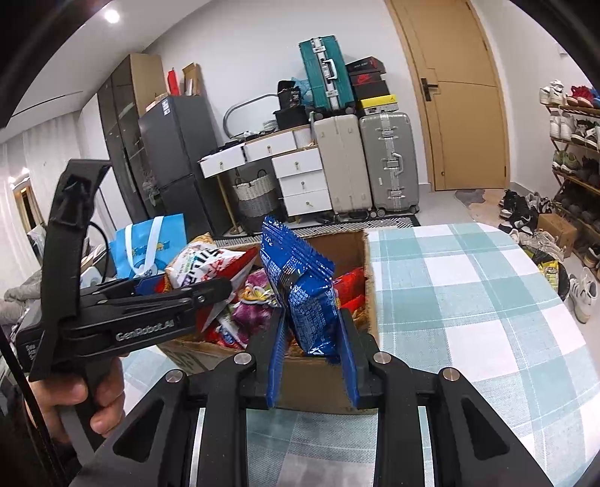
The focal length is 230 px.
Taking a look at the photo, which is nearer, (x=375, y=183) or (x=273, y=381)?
(x=273, y=381)

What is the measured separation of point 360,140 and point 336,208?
53.7 centimetres

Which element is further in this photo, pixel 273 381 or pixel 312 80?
pixel 312 80

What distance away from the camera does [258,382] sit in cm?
7.1

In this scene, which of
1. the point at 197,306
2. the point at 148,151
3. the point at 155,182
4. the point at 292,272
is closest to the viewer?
the point at 292,272

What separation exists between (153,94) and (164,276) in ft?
8.773

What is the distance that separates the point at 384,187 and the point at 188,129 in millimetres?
1739

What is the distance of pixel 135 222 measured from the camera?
7.441 feet

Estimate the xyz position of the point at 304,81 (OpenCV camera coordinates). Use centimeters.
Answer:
(-5.1, -131.8, 133.2)

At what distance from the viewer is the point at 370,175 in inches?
58.88

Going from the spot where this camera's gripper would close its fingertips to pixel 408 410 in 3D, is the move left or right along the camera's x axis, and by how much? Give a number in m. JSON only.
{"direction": "right", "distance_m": 0.028}

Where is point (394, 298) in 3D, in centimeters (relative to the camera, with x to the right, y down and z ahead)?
(11.2, 5.2, 29.1)

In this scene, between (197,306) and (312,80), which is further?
(312,80)

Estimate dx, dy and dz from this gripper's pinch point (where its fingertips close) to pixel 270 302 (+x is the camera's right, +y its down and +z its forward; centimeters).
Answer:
(-3.1, -0.5, 3.7)

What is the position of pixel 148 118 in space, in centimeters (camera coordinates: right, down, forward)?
(-151.6, -131.4, 143.9)

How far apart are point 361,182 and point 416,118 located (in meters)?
0.883

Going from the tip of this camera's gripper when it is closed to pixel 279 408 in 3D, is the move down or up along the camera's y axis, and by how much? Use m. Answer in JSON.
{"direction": "down", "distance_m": 0.112}

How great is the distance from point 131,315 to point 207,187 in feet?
6.847

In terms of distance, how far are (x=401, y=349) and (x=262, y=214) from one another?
176.3 cm

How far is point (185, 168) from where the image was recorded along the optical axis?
5.539 feet

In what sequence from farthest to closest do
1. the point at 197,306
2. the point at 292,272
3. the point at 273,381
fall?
the point at 197,306 → the point at 292,272 → the point at 273,381

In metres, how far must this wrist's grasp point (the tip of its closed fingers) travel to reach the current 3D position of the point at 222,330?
0.095

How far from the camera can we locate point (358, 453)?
0.138 metres

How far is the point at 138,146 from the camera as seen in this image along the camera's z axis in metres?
1.721

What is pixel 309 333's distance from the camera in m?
0.107

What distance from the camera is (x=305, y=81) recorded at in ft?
4.369

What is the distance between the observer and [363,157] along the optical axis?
1.439m
